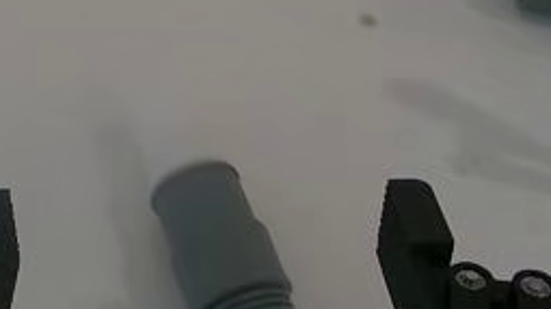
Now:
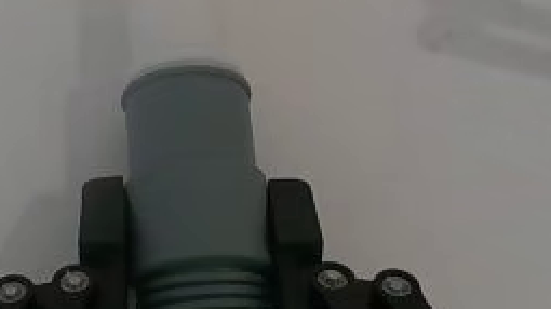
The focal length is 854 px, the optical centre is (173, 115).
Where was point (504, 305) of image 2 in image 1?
out of view
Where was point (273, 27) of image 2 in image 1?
[342, 156]
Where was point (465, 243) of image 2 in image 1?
out of view
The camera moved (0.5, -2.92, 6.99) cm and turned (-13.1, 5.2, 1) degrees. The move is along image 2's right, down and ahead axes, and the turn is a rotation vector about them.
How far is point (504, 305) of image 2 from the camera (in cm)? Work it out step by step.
In image 1: out of view, so can't triangulate
Depth by eye ≈ 17.6 cm
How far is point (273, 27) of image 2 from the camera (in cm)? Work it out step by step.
In image 1: (342, 156)
Lens distortion: small
Without the rotation = (342, 156) rotated by (13.1, -5.2, -1) degrees = (263, -43)
Disparity in y = -43 - 27 = -70 px
Pixels from centre = -43 - 115 = -158 px
Depth = (focal length × move down - pixels from centre × move ahead) / disparity = (854 × (-2.92) - (-158) × 6.99) / (-70) = (-2493.68 - (-1104.42)) / (-70) = -1389.26 / (-70) = 19.8 cm
